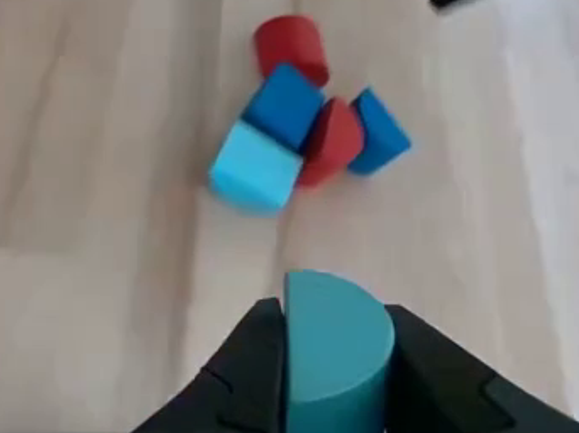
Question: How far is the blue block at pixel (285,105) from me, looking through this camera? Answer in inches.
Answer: 10.3 in

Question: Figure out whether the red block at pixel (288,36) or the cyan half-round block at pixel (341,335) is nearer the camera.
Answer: The cyan half-round block

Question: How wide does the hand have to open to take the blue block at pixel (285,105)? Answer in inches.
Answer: 1.1 in

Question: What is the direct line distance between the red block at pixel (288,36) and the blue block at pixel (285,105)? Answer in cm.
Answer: 4.8 cm

